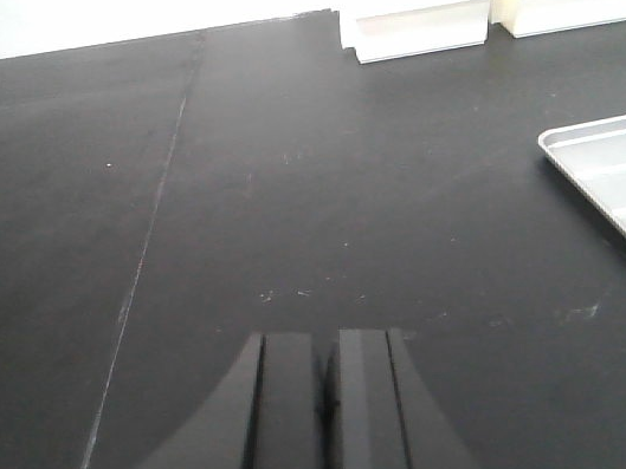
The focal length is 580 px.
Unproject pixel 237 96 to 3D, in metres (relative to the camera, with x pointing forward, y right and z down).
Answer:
(0.565, -0.073, -0.134)

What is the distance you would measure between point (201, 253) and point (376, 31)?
12.35 inches

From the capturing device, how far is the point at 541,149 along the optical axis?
0.395 m

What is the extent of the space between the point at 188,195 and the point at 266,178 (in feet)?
0.190

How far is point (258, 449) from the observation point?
0.084 m

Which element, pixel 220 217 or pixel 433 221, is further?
pixel 220 217

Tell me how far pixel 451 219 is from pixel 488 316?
85mm

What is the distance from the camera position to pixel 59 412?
0.282 meters

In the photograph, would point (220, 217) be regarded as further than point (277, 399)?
Yes

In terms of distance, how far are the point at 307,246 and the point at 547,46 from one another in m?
0.354

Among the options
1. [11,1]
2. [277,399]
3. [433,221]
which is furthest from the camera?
[11,1]

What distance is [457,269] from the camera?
12.70 inches

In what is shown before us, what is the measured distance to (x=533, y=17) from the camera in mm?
564

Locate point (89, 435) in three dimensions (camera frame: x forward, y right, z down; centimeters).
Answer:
(26.9, -10.1, 9.1)

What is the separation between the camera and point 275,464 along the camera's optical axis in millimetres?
81

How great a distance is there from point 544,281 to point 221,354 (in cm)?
17.2

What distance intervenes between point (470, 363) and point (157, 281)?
0.187 metres

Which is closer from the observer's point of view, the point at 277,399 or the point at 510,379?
the point at 277,399

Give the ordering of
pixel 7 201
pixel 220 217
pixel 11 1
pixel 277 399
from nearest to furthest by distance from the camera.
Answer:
1. pixel 277 399
2. pixel 220 217
3. pixel 7 201
4. pixel 11 1

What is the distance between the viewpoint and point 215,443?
0.258 ft

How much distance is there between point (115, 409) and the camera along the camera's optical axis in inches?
10.98

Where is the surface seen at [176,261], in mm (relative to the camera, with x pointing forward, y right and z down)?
(365, -84, 17)

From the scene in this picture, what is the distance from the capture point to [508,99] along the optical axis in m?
0.478
